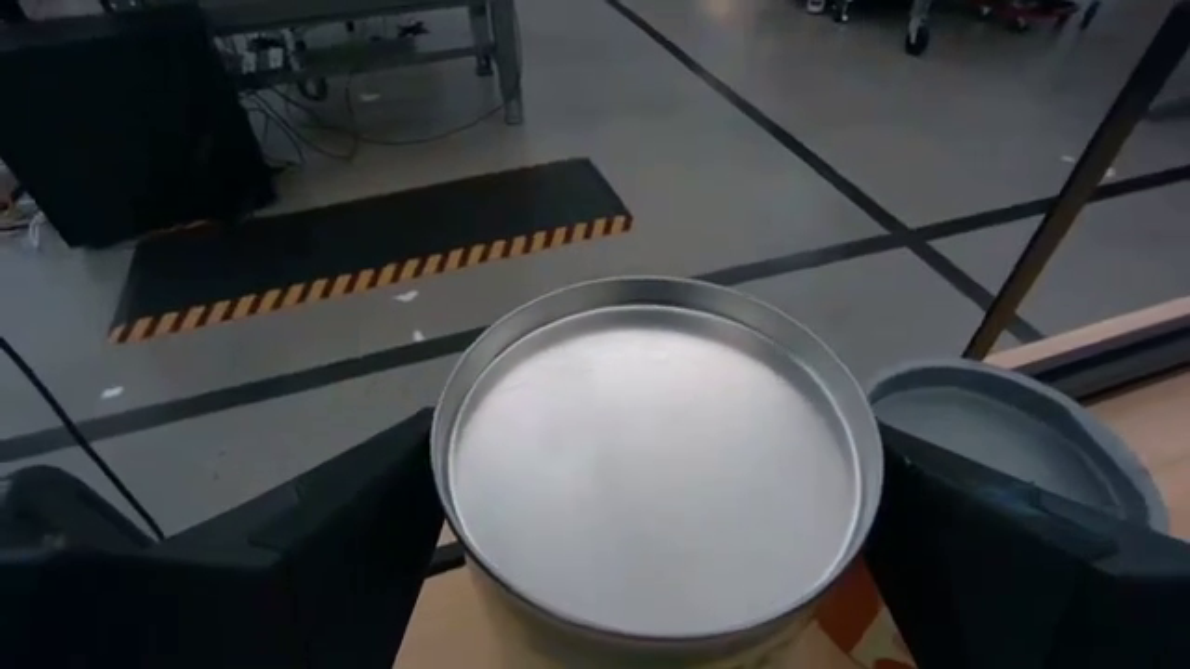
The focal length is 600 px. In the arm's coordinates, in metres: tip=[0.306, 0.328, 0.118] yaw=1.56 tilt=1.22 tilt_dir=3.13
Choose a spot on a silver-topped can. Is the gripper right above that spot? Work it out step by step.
Silver-topped can: at (655, 446)
Spot straight below the gripper: (655, 446)
Error right in the picture ≈ -0.001 m
Error up in the picture ≈ -0.009 m
Picture right, in the arm's axes = (cos(yaw), sin(yaw)) = (cos(1.56), sin(1.56)) = (0.011, 1.000)
Picture up, in the arm's axes = (-sin(yaw), cos(yaw)) = (-1.000, 0.011)
Move = error right × picture right + error up × picture up = -0.001 × (0.011, 1.000) + (-0.009) × (-1.000, 0.011) = (0.009, -0.001) m
Goal = tip + move = (0.306, 0.328) + (0.009, -0.001) = (0.315, 0.327) m
Distance to move = √(0.009² + (-0.001)²) = 0.009 m
Lined up (within 0.02 m)? 0.009 < 0.02, so yes
